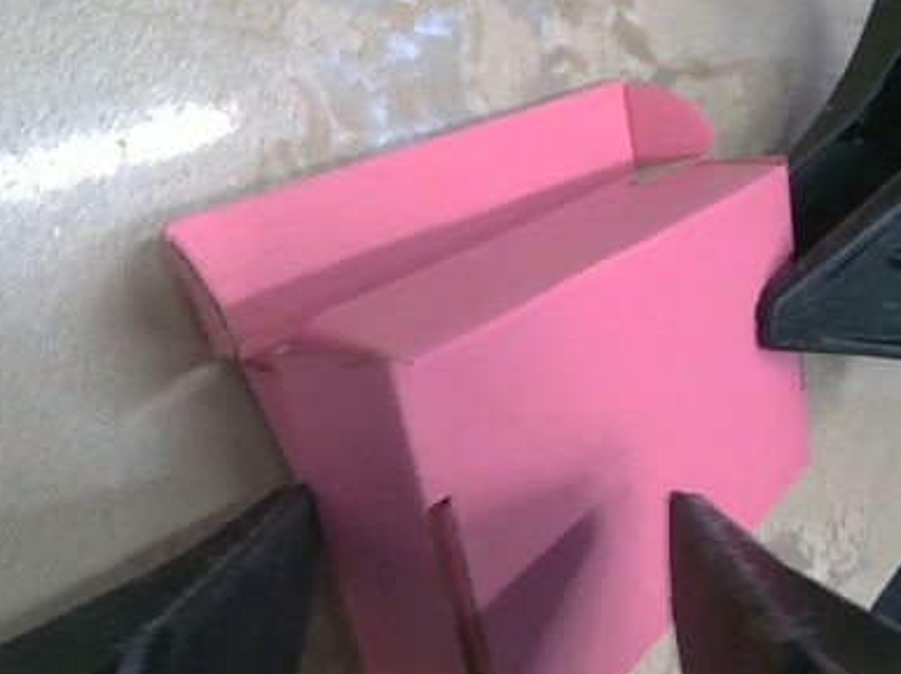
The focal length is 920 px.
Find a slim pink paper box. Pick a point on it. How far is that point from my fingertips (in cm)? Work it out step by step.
Where the fingertips would meet: at (491, 511), depth ~ 14.8 cm
Slim pink paper box: at (487, 328), depth ~ 13.3 cm
Ahead = object depth - fingertip depth = 13.3 - 14.8 = -1.5 cm
Right of the fingertips ~ 0.0 cm
Down from the fingertips ~ -2.9 cm
Total distance = sqrt(ahead**2 + right**2 + down**2) = sqrt((-1.5)**2 + 0.0**2 + (-2.9)**2) = 3.3 cm
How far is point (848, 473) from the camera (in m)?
0.29
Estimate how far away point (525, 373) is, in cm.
14.0
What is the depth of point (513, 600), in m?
0.14
